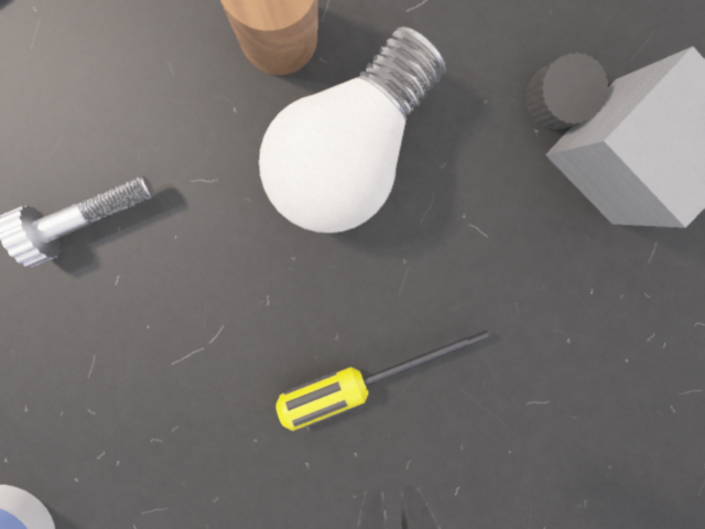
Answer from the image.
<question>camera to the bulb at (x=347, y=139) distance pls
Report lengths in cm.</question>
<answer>17.2 centimeters, roughly.</answer>
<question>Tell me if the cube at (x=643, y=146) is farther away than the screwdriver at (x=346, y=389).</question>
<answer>No</answer>
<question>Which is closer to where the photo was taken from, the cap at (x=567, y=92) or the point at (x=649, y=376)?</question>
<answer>It looks like the cap at (x=567, y=92) is nearer.</answer>
